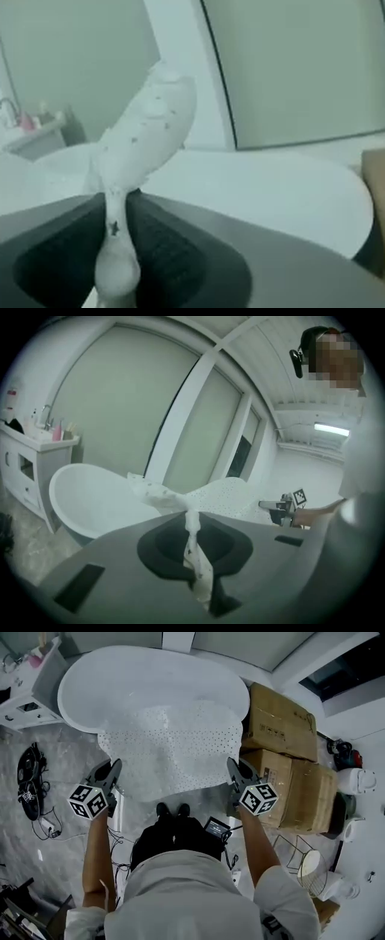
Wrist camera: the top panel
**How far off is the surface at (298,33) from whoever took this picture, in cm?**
Looks like 85.9 centimetres.

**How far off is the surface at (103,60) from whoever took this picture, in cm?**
Looks like 114.5 centimetres.

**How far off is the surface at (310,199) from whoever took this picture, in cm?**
Looks like 69.7 centimetres.

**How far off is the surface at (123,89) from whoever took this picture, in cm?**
Looks like 120.8 centimetres.

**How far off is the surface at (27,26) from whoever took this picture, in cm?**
Looks like 115.1 centimetres.

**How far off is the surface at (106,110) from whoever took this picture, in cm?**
Looks like 131.7 centimetres.

